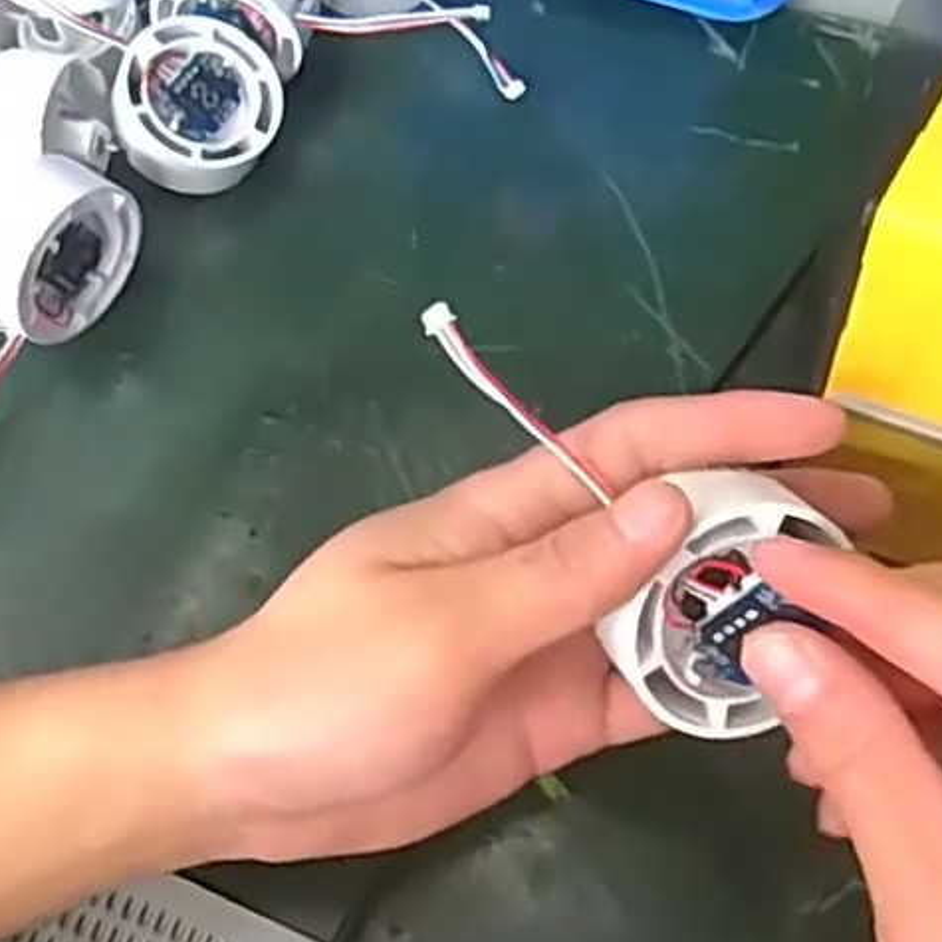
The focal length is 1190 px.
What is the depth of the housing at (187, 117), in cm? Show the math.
Opposite edges: (196, 16), (196, 196)
Actual span: about 6.1 cm
Span in pixels = 196 - 16 = 180 px
Depth = focal length * actual span / span in pixels = 1190 * 6.1 / 180 = 40.3 cm
